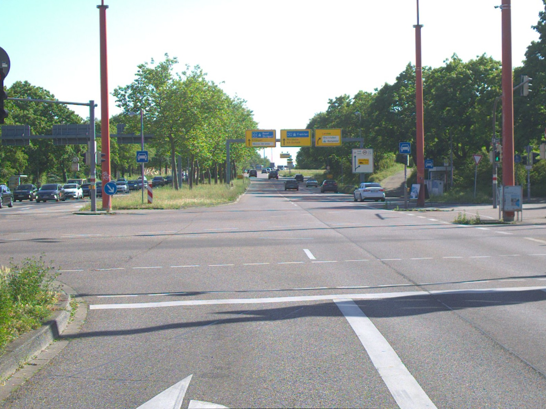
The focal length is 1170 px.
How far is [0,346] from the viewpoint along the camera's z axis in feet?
30.4

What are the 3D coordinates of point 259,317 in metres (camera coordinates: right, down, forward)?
(-0.15, 1.25, 13.03)

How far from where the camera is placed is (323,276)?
18966mm

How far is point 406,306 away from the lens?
14.4m

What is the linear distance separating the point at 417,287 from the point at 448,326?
181 inches

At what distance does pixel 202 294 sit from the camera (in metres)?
15.6

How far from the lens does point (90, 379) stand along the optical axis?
29.7 feet

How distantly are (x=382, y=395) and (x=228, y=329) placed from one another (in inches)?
147

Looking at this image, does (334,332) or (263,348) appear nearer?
(263,348)

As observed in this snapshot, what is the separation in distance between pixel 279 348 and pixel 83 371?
2.06 metres

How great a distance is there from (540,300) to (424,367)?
5.68 meters

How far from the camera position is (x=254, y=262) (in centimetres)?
2186

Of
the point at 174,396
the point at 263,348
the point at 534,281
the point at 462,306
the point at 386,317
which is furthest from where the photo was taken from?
the point at 534,281

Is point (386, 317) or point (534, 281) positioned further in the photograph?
point (534, 281)

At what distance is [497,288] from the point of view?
1667cm

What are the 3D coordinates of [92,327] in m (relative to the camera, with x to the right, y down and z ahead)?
(-1.86, 1.26, 12.08)

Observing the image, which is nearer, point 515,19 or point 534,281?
point 534,281

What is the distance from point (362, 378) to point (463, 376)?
819mm

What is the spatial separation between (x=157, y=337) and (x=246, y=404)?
137 inches

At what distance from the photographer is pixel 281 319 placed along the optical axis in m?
12.9

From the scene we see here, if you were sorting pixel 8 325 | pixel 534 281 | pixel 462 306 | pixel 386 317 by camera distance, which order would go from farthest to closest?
pixel 534 281 → pixel 462 306 → pixel 386 317 → pixel 8 325

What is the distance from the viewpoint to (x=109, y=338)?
11192mm

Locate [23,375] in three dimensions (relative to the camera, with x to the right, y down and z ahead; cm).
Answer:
(-194, 132, 907)
